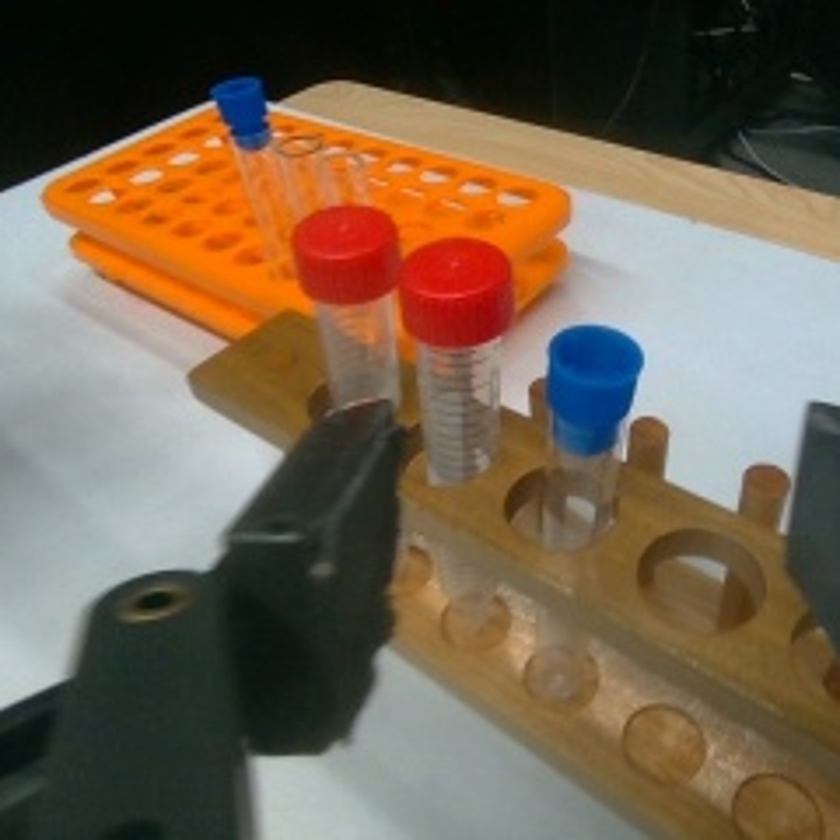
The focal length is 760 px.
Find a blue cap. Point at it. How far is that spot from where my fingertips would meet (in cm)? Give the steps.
Where the fingertips would meet: at (580, 463), depth ≈ 11.2 cm
Blue cap: at (596, 358), depth ≈ 13.0 cm
Ahead = object depth - fingertip depth = 13.0 - 11.2 = 1.8 cm
Right of the fingertips ≈ 0.4 cm
Down from the fingertips ≈ -1.7 cm
Distance = √(ahead² + right² + down²) = √(1.8² + 0.4² + (-1.7)²) = 2.5 cm
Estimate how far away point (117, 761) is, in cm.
4.9
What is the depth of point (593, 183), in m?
0.47
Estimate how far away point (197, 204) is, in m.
0.35
